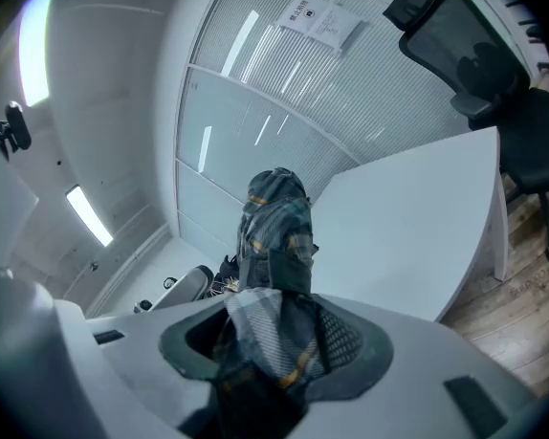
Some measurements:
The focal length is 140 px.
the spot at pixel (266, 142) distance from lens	107.3 centimetres
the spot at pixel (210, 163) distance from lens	136.6 centimetres
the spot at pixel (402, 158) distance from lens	38.7 centimetres
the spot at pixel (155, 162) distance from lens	159.3 centimetres
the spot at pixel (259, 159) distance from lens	118.0 centimetres
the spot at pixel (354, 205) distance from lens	53.3 centimetres
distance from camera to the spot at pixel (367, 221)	40.2 centimetres
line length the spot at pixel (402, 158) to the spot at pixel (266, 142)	94.9 centimetres
